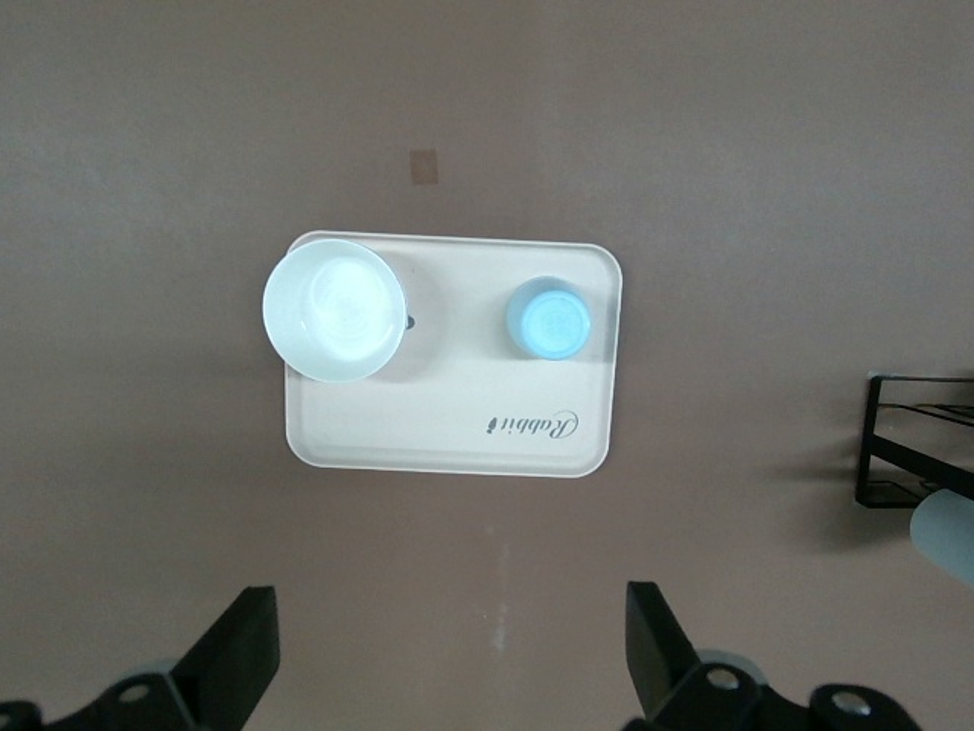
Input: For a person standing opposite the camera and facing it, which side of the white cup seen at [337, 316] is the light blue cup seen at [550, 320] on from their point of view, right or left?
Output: left
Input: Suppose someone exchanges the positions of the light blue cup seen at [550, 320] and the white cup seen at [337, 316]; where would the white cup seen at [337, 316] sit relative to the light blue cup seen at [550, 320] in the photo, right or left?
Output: right
